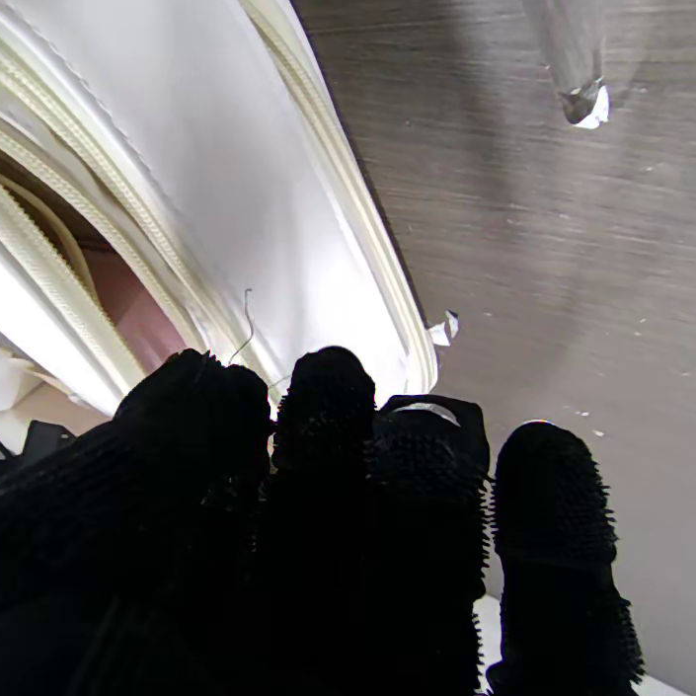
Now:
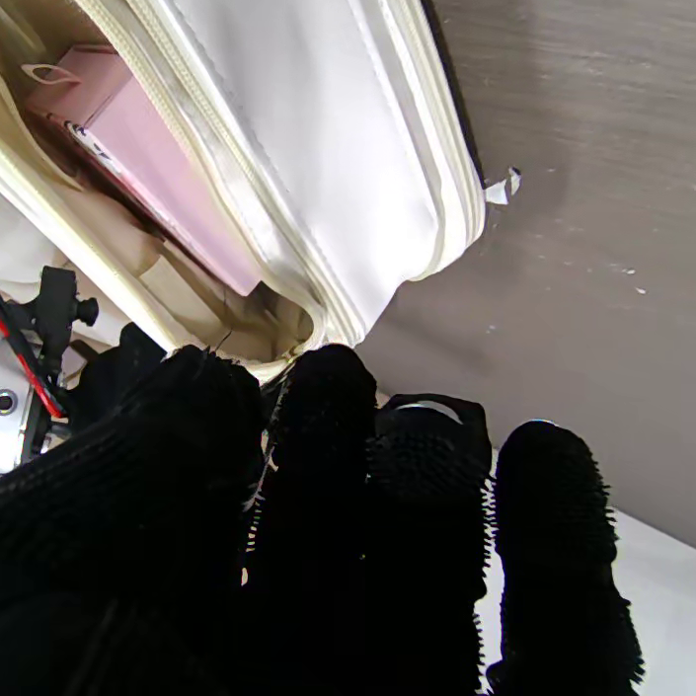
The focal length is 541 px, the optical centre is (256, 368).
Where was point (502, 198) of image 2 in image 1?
[443, 340]
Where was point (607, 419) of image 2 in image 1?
hidden
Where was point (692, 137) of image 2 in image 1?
[623, 284]
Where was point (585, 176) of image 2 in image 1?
[523, 320]
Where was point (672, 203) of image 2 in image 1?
[616, 348]
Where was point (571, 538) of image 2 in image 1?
on the gripper
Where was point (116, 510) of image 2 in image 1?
on the gripper
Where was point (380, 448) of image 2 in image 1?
on the gripper
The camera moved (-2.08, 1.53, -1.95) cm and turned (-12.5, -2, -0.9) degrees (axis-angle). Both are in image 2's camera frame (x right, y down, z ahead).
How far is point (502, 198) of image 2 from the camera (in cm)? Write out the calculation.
Same point in image 1: (443, 340)
Lens distortion: small
With the camera's turn undone = (443, 340) rotated by (12.5, 2, 0.9) degrees = (473, 220)
Disparity in x = 473 - 502 = -29 px
Pixels from centre = 473 - 256 = 217 px
Depth = (focal length × move right - pixels from centre × move ahead) / disparity = (541 × (-2.08) - 217 × (-1.95)) / (-29) = (-1125.28 - (-423.15)) / (-29) = -702.13 / (-29) = 24.2 cm
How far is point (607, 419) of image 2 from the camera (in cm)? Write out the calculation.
Same point in image 1: hidden, so can't triangulate
Estimated depth ≈ 36.6 cm
